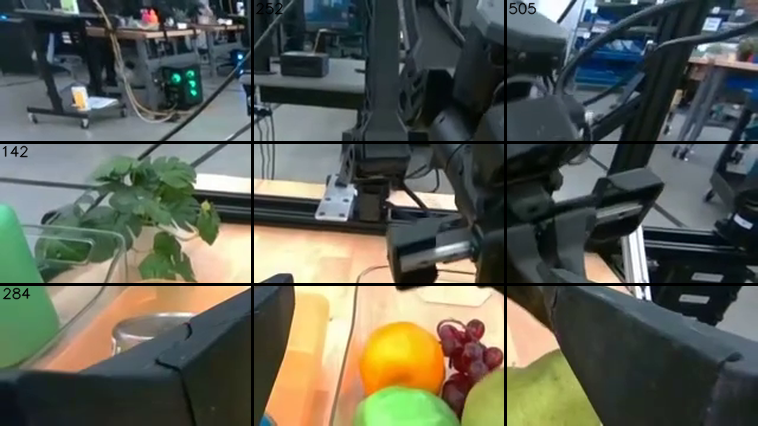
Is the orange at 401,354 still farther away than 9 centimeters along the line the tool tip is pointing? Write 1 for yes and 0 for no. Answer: 1
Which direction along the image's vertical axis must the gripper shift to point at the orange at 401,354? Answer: down
